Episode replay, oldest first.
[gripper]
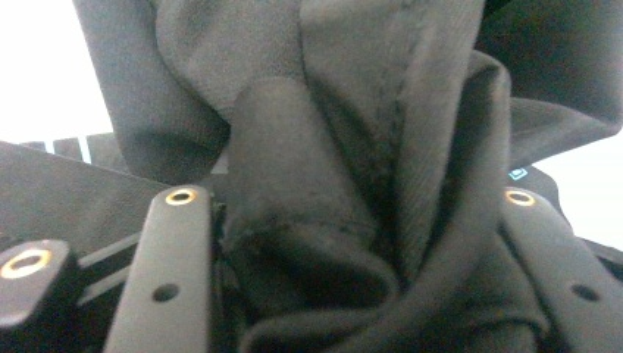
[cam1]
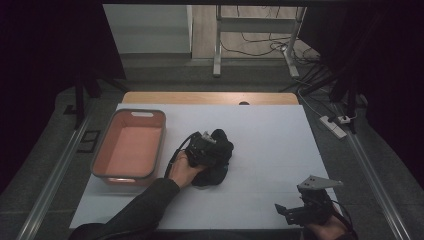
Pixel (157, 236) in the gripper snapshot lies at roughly 7 cm from the camera.
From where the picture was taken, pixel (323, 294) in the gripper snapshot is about 6 cm away.
